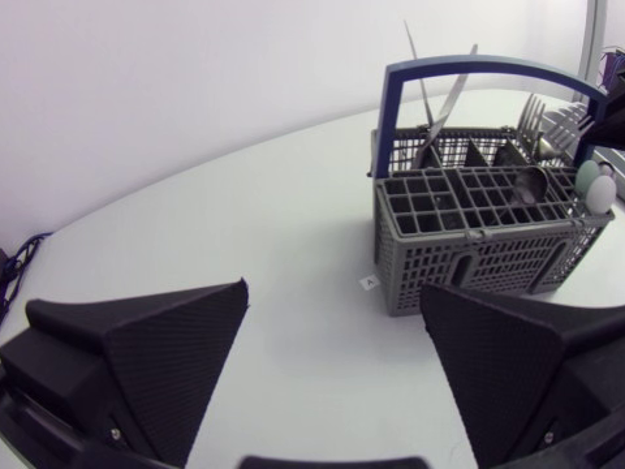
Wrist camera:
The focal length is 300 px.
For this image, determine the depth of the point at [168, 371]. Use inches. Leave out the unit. 2.3
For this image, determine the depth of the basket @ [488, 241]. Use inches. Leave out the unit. 7.6
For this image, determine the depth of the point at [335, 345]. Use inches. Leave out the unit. 10.2
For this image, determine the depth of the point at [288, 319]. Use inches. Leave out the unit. 11.2
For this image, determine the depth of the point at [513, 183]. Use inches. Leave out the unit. 8.5
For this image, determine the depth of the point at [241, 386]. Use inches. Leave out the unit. 9.5
